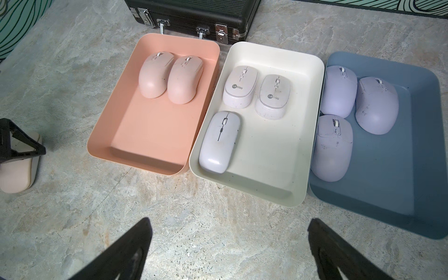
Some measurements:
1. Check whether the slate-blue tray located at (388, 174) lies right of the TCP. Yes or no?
yes
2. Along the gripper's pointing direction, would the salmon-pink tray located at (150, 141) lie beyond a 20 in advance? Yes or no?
no
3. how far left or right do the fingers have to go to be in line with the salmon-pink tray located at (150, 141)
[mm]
155 mm left
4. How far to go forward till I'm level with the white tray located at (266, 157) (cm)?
about 18.6 cm
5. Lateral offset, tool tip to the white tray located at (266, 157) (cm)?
7.3 cm right
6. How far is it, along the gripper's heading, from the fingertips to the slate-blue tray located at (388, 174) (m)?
about 0.157 m
